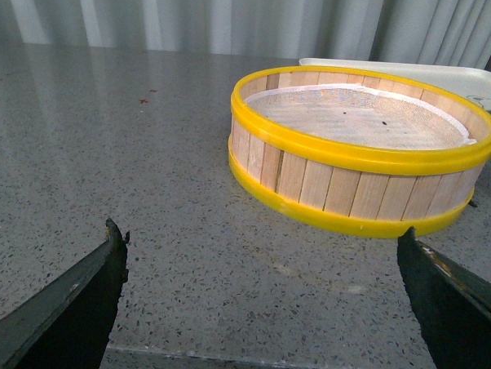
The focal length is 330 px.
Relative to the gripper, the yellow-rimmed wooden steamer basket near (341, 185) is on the right.
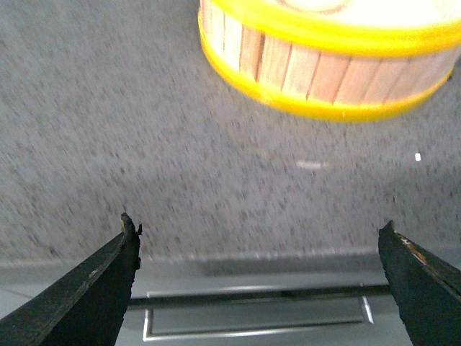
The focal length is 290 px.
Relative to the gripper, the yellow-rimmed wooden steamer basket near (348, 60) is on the right.
